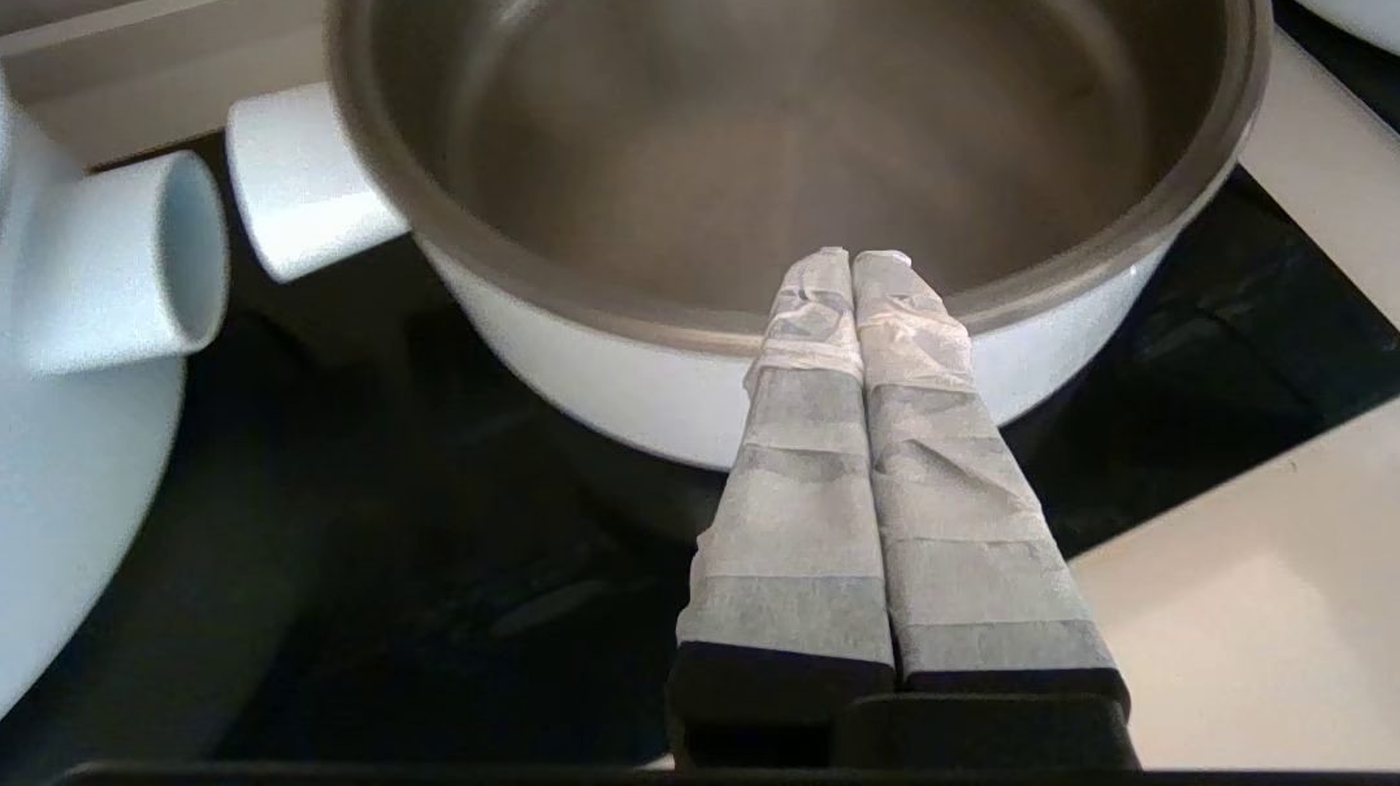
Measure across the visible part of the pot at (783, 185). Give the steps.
True size: about 30.8 cm
Edge pixels: (259, 252), (1246, 127)
Size in pixels = sqrt((1246 - 259)^2 + (252 - 127)^2) = 995 px
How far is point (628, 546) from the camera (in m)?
0.308
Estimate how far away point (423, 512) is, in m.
0.314
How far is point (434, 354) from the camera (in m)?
0.346
